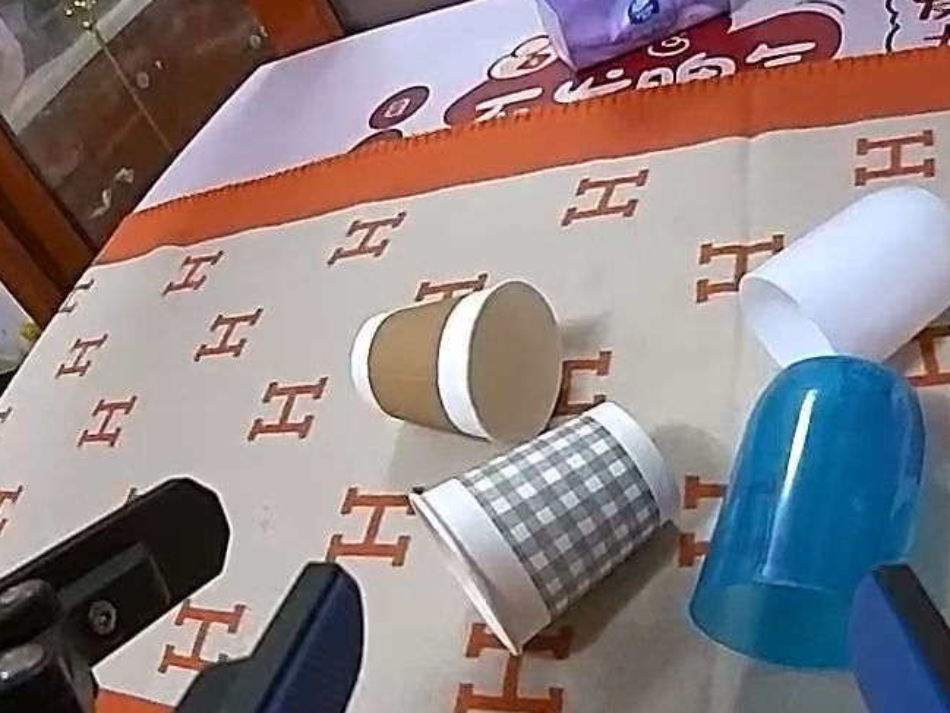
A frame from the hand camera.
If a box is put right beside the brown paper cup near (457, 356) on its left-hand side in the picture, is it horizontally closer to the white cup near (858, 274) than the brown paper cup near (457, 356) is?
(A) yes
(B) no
(B)
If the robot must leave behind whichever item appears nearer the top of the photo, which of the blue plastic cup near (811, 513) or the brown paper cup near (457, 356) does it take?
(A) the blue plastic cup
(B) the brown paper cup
(A)
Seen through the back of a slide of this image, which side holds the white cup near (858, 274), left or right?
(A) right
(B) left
(B)
